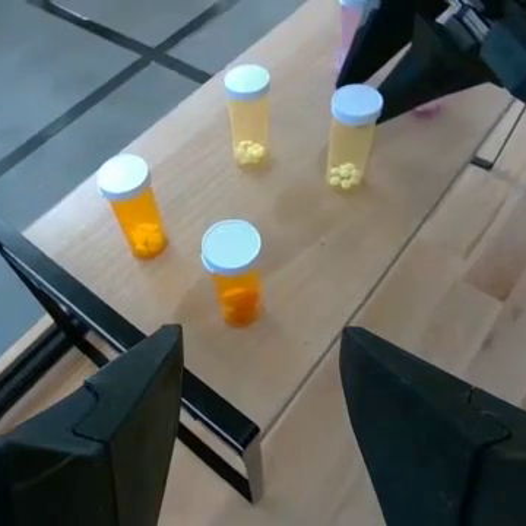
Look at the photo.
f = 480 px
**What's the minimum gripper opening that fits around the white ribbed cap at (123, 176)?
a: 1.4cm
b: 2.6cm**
b

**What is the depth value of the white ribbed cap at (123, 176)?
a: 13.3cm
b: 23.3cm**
b

